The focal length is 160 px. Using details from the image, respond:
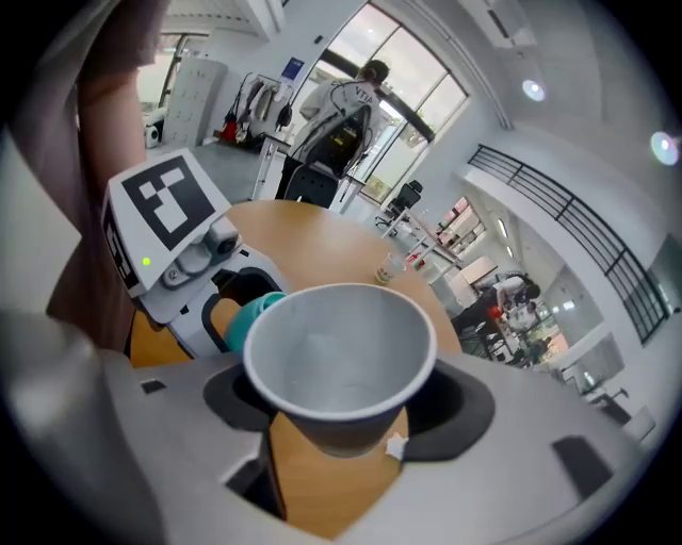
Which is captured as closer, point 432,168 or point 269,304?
point 269,304

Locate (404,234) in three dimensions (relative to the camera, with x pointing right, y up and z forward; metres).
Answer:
(1.722, 0.894, 4.345)

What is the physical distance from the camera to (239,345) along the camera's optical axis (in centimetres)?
10.0

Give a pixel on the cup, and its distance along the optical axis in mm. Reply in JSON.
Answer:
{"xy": [341, 357], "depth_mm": 107}

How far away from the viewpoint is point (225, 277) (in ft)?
0.437

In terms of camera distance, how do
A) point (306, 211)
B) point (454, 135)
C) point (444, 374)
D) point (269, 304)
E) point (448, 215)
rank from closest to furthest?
1. point (444, 374)
2. point (269, 304)
3. point (306, 211)
4. point (454, 135)
5. point (448, 215)

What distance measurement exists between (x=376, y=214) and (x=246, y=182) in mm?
3150

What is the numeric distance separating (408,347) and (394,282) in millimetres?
534

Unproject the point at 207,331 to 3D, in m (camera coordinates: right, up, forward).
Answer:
(-0.100, -0.048, 0.093)

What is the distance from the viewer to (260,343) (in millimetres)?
78

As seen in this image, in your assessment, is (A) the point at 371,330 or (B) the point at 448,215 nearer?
(A) the point at 371,330

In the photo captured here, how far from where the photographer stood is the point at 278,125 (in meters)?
2.714

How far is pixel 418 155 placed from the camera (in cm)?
377.3

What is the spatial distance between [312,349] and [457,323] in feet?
8.713

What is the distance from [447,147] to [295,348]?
5.392 m

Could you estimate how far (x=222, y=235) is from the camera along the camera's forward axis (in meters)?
0.101

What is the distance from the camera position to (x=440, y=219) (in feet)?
16.285

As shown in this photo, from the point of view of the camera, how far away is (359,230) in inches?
29.61
